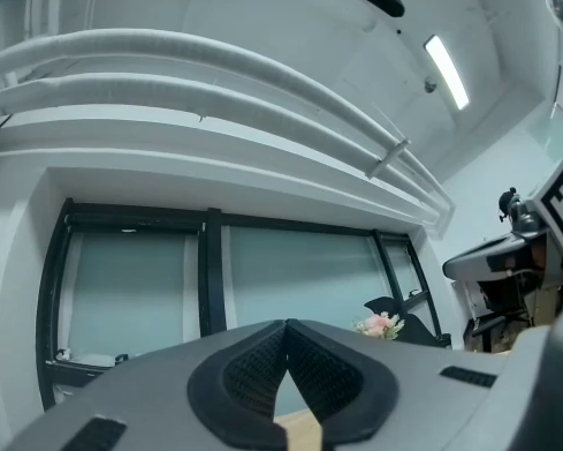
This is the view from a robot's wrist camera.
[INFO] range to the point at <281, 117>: 822 mm
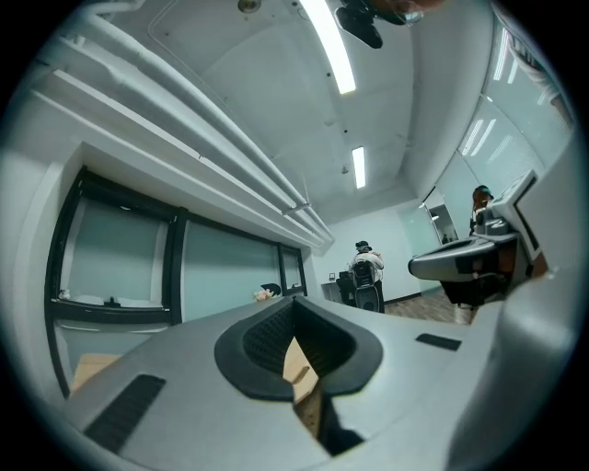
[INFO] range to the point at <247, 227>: 1681 mm
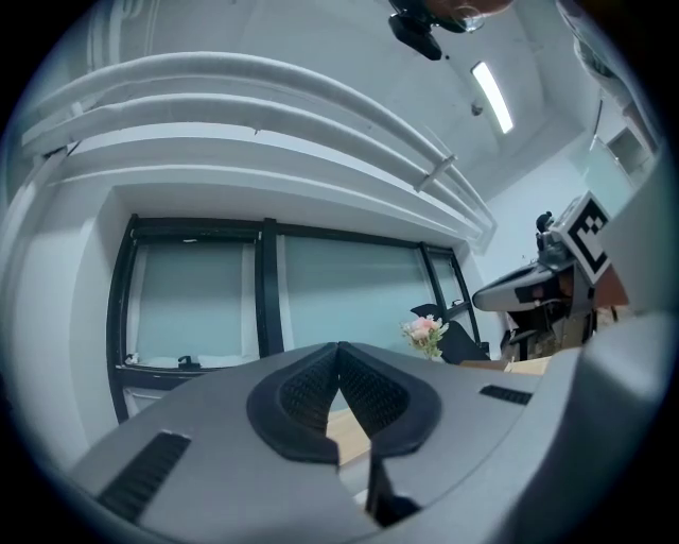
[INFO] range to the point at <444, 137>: 1765 mm
